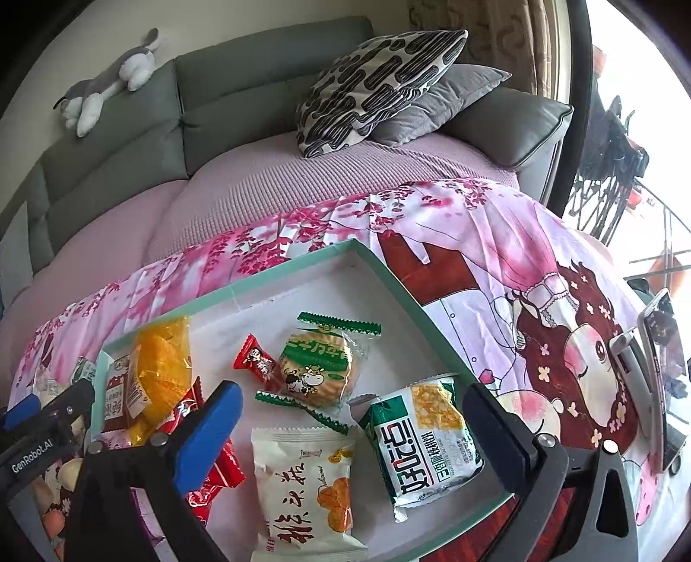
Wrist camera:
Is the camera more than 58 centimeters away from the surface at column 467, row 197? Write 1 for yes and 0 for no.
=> 0
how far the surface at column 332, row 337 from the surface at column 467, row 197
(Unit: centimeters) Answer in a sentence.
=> Taking depth into account, the surface at column 332, row 337 and the surface at column 467, row 197 are 29.6 centimeters apart.
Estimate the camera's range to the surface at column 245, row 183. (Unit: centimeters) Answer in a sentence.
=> Looking through the camera, the surface at column 245, row 183 is about 42.3 centimeters away.
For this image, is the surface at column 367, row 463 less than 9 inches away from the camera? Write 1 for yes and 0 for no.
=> 1
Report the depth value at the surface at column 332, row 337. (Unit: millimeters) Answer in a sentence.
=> In this image, the depth of the surface at column 332, row 337 is roughly 174 millimeters.
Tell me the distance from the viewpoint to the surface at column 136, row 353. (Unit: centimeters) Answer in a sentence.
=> The camera is separated from the surface at column 136, row 353 by 14.8 centimeters.
